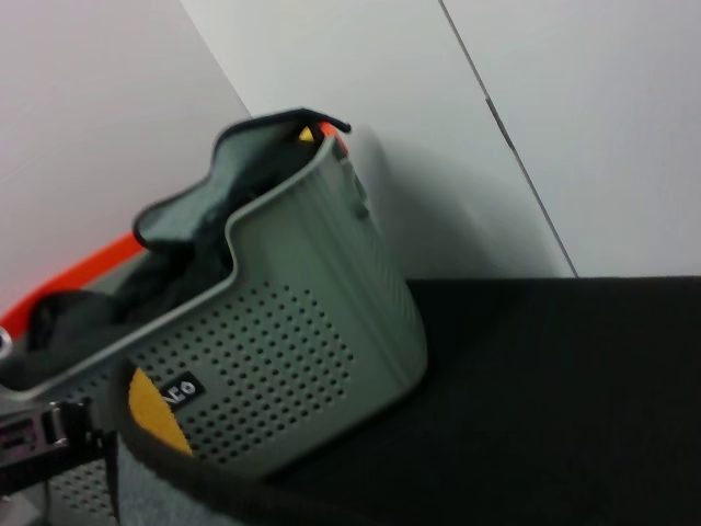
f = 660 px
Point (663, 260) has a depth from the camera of 0.495 metres.
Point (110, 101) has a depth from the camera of 0.763 metres.
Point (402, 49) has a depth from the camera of 0.572 metres.
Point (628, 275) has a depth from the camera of 0.530 metres.
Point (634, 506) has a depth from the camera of 0.345 metres.
